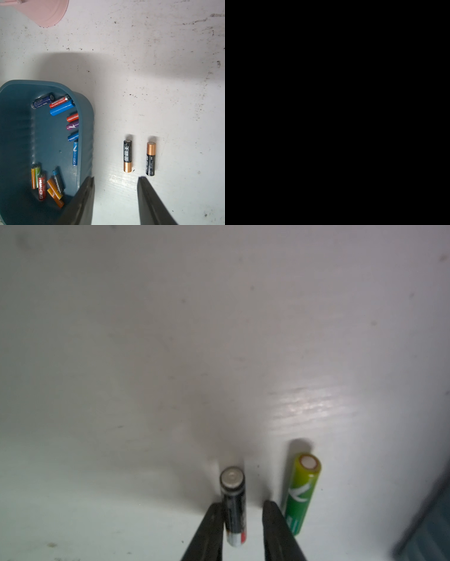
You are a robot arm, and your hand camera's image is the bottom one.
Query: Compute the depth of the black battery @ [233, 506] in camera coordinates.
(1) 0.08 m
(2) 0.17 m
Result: (1) 0.08 m
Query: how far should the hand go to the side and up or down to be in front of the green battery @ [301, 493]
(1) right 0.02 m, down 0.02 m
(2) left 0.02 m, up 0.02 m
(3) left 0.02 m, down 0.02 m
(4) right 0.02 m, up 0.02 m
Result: (4) right 0.02 m, up 0.02 m
